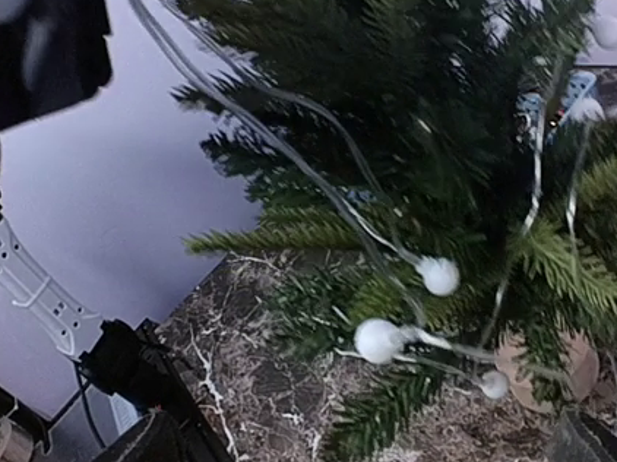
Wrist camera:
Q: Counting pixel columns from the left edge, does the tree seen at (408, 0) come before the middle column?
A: no
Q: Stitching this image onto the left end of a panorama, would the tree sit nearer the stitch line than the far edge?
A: yes
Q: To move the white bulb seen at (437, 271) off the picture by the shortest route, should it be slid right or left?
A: right
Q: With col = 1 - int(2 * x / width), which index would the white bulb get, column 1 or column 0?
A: column 0
